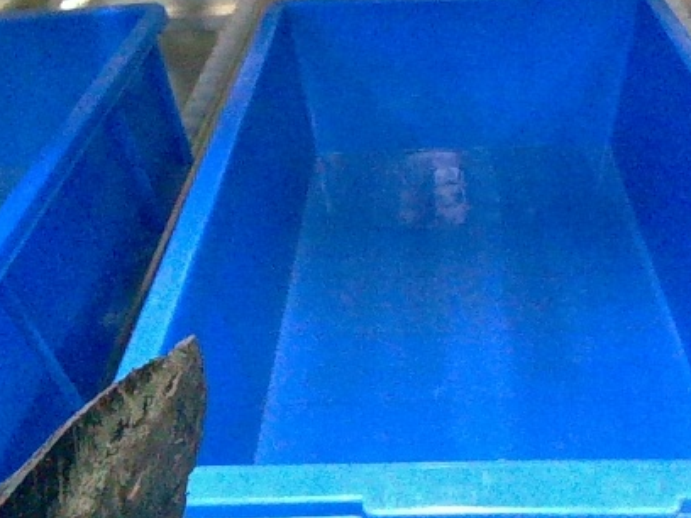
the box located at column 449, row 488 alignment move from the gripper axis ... right by 0.004 m, then down by 0.147 m
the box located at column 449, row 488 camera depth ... 0.254 m
